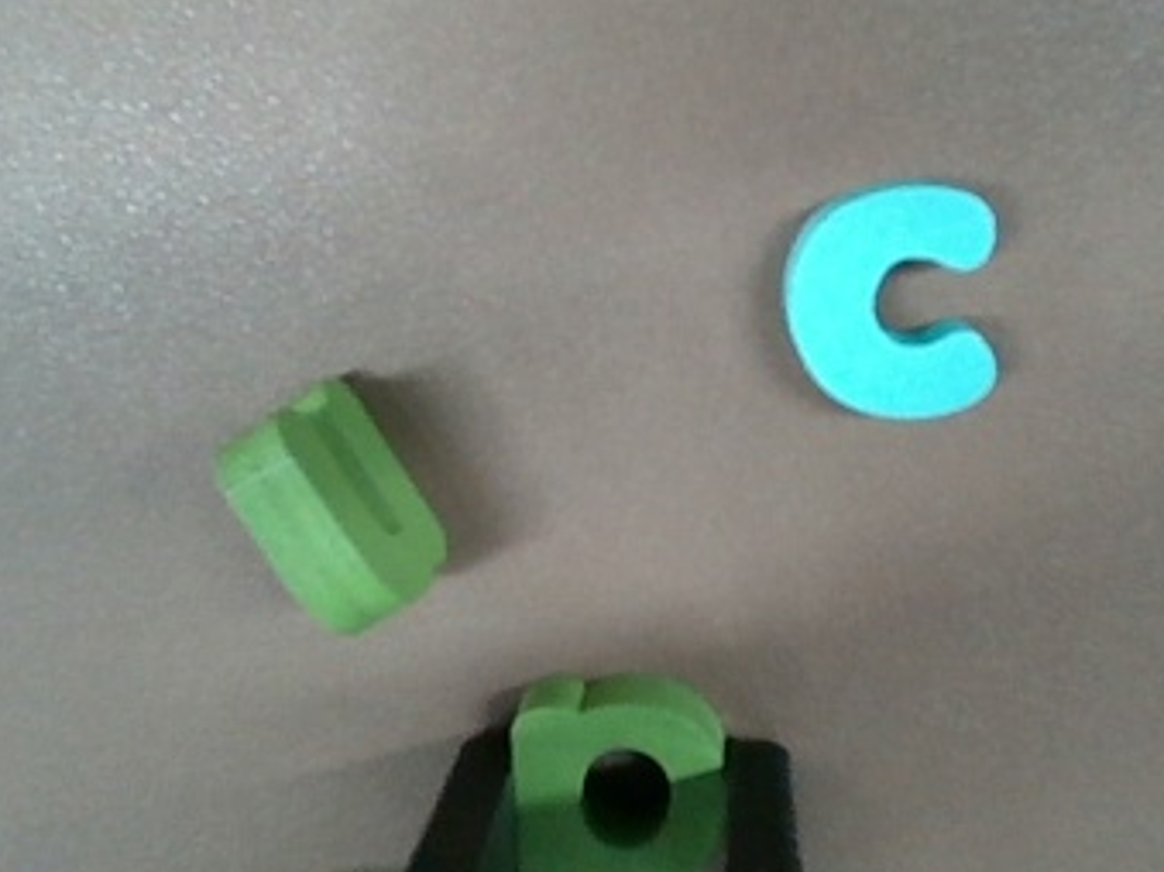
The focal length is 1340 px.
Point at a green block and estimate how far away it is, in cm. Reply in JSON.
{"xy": [317, 482], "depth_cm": 13.1}
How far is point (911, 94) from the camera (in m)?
0.142
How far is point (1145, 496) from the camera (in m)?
0.151
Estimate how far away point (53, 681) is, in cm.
15.6
